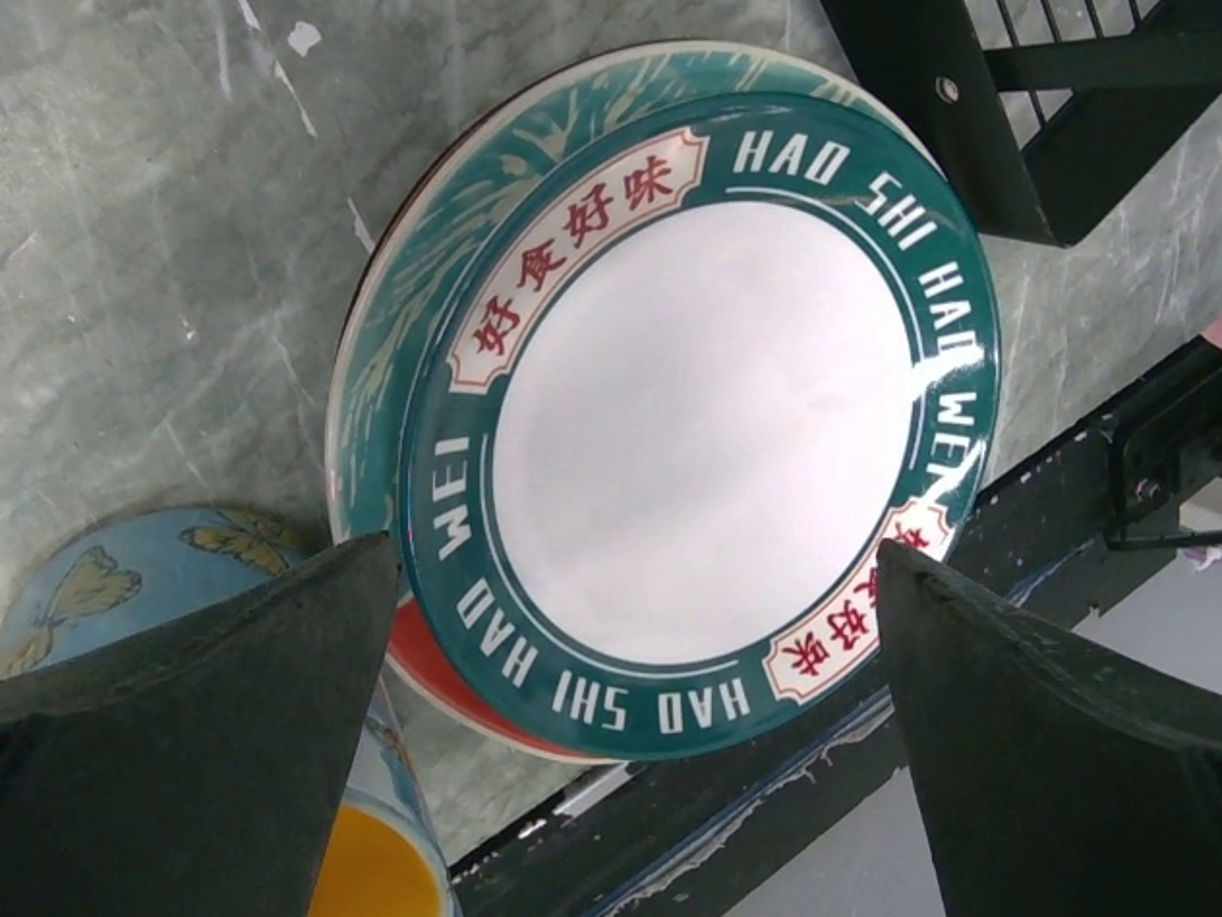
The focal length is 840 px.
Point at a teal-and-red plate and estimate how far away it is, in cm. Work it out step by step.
Position in the image: (613, 318)
Edges: (493, 707), (902, 137)
Size in pixels = sqrt((902 - 493)^2 + (707 - 137)^2) = 702 px
Physical size: about 19.4 cm
Distance from the camera = focal length * physical size / size in pixels = 840 * 19.4 / 702 = 23.2 cm
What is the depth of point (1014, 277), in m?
0.339
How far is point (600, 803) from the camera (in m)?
0.327
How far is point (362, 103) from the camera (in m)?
0.206
